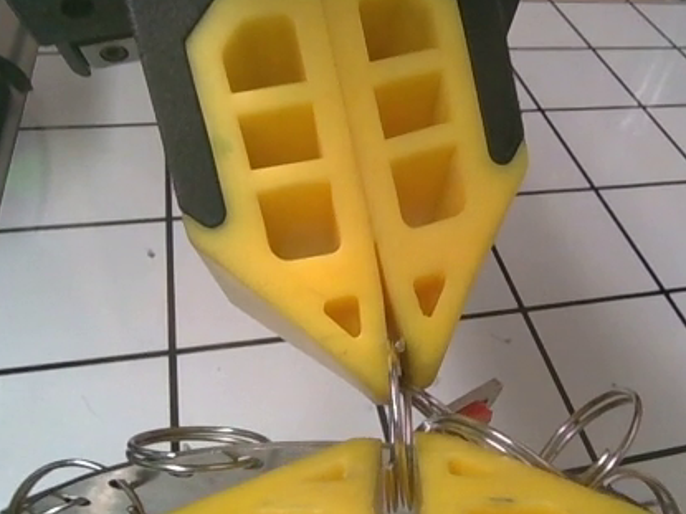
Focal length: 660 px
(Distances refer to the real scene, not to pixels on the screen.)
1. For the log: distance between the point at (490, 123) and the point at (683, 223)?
41.9cm
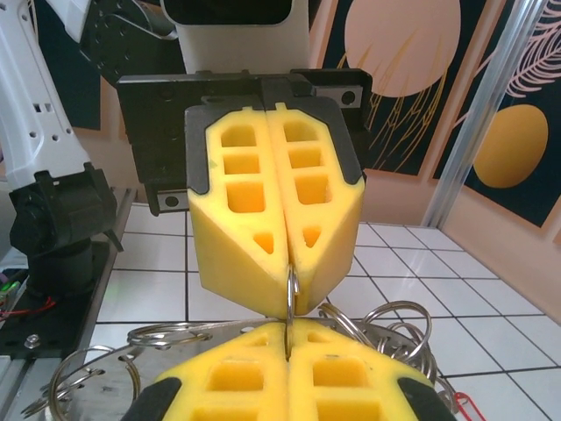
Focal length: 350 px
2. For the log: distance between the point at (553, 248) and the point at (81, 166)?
77.1cm
